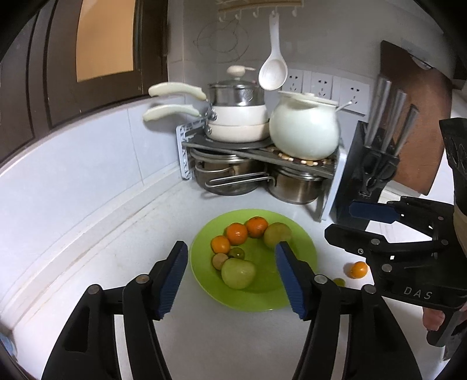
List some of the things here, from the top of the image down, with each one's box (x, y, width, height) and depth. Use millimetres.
1. white ladle: [259, 12, 29, 79]; 337 mm
2. stainless steel pot: [209, 79, 56, 28]; 355 mm
3. white ceramic pot: [269, 91, 71, 69]; 286 mm
4. white ceramic pot: [209, 105, 60, 21]; 371 mm
5. white ceramic pot: [204, 122, 65, 21]; 385 mm
6. stainless steel pot: [190, 148, 78, 48]; 413 mm
7. stainless steel pot: [268, 165, 56, 39]; 408 mm
8. green plate: [190, 209, 126, 103]; 243 mm
9. brown round fruit: [245, 216, 24, 22]; 324 mm
10. brown round fruit: [226, 223, 22, 23]; 309 mm
11. brown round fruit: [211, 235, 19, 20]; 296 mm
12. brown round fruit: [212, 253, 17, 18]; 274 mm
13. brown round fruit: [349, 261, 19, 18]; 238 mm

